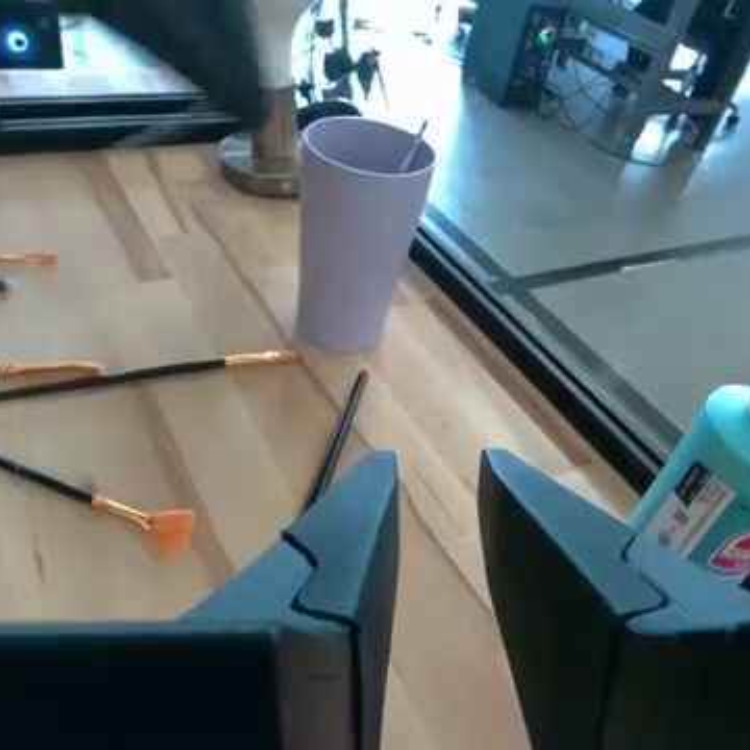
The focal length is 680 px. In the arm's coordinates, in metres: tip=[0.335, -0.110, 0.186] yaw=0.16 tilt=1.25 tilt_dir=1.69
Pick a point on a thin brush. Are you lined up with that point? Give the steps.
Thin brush: pixel (336, 436)
Going straight down, the gripper lands: below the image
Gap right in the image ≈ -0.015 m
Gap up in the image ≈ 0.199 m
Image right, in the arm's axes = (cos(yaw), sin(yaw)) = (cos(0.16), sin(0.16)) = (0.987, 0.159)
Image up, in the arm's axes = (-sin(yaw), cos(yaw)) = (-0.159, 0.987)
Move = gap right × image right + gap up × image up = -0.015 × (0.987, 0.159) + 0.199 × (-0.159, 0.987) = (-0.046, 0.194) m
Goal = tip + move = (0.335, -0.110) + (-0.046, 0.194) = (0.289, 0.084) m
Length of the move = √((-0.046)² + 0.194²) = 0.199 m
Lined up (within 0.02 m)? 0.199 ≥ 0.02, so no
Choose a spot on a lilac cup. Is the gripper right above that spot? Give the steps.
Lilac cup: pixel (357, 236)
Going straight down, the gripper lands: below the image
Gap right in the image ≈ -0.015 m
Gap up in the image ≈ 0.270 m
Image right, in the arm's axes = (cos(yaw), sin(yaw)) = (cos(0.16), sin(0.16)) = (0.987, 0.159)
Image up, in the arm's axes = (-sin(yaw), cos(yaw)) = (-0.159, 0.987)
Move = gap right × image right + gap up × image up = -0.015 × (0.987, 0.159) + 0.270 × (-0.159, 0.987) = (-0.058, 0.264) m
Goal = tip + move = (0.335, -0.110) + (-0.058, 0.264) = (0.277, 0.154) m
Length of the move = √((-0.058)² + 0.264²) = 0.270 m
Lined up (within 0.02 m)? 0.270 ≥ 0.02, so no
